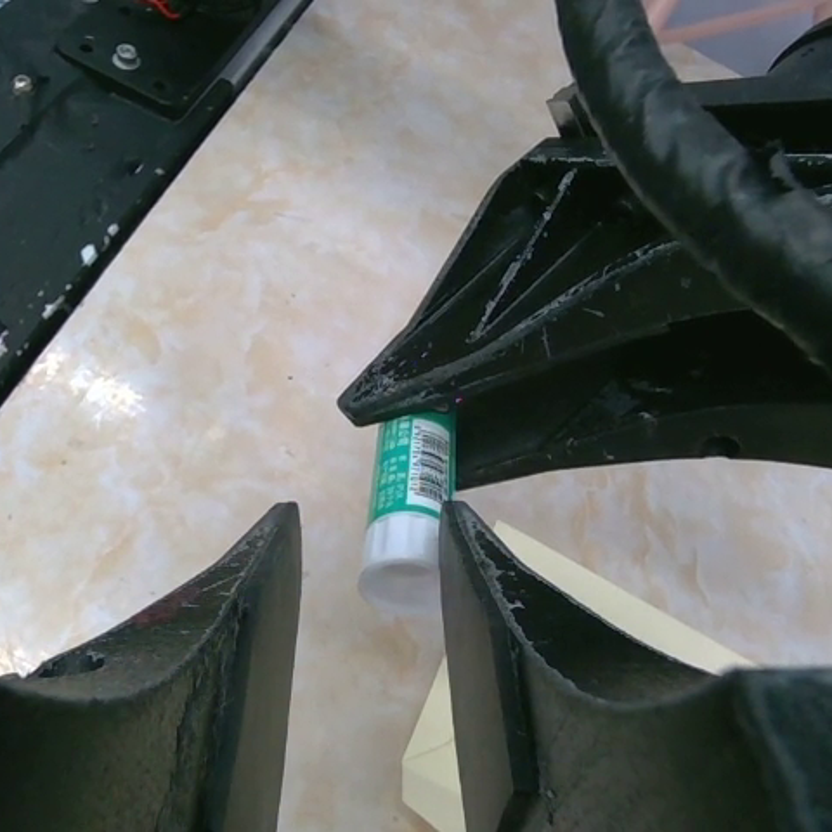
The pale yellow envelope at 429,763 is located 16.5 centimetres from the end effector's fingertips.
The lateral move that lines the hand up with the small white cap at 397,576 is 0.5 centimetres right.
